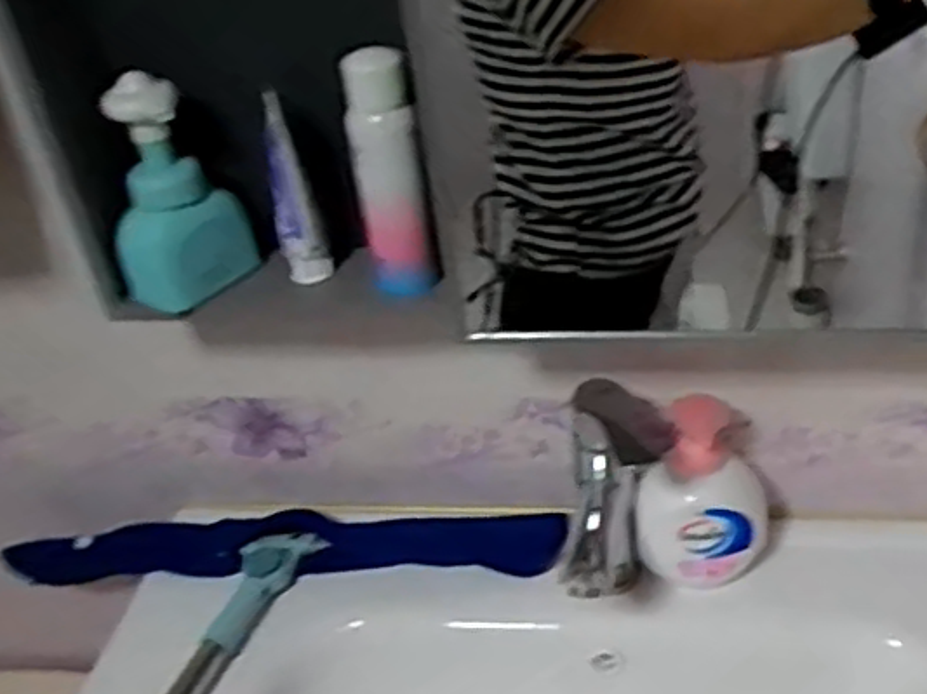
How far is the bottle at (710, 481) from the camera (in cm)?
80.2
